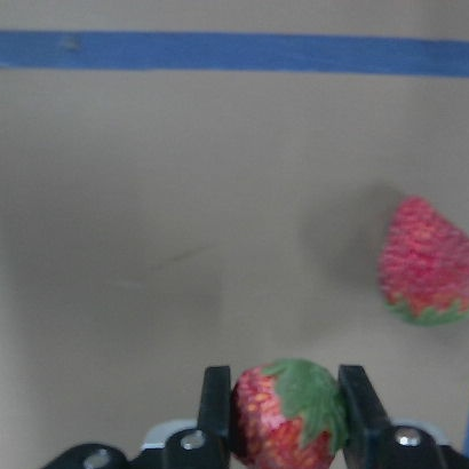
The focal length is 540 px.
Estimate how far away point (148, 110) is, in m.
0.16
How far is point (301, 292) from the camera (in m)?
0.18
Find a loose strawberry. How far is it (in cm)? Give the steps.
Pixel: (430, 262)
Endpoints: (415, 320), (448, 220)
Apparent size = sqrt((448 - 415)^2 + (320 - 220)^2) = 105 px
Real size ≈ 3.1 cm
Distance from the camera = focal length * real size / apparent size = 540 * 3.1 / 105 = 15.9 cm
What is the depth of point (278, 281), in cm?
17.8
